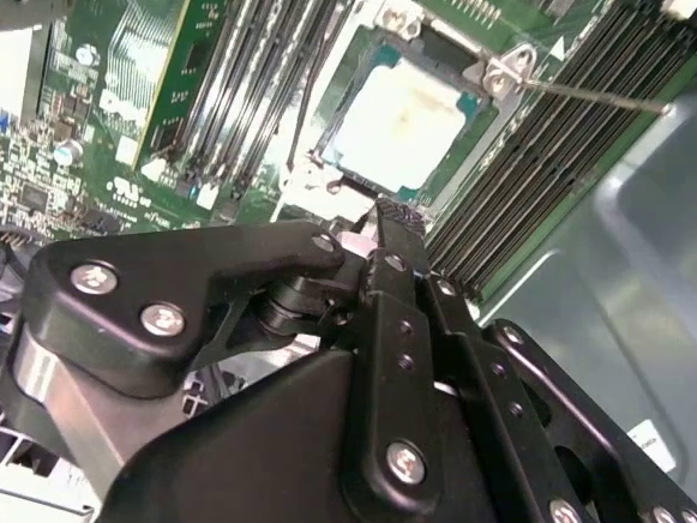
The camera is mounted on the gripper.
Give the depth of point <206, 178> relative to the camera. (Unit: inches) Just the number.
8.0
Which of point <212, 398> and point <158, 409> is at the greater distance from the camera?
point <212, 398>
Quick one: depth of point <584, 312> (inches)? Just the number.
7.4
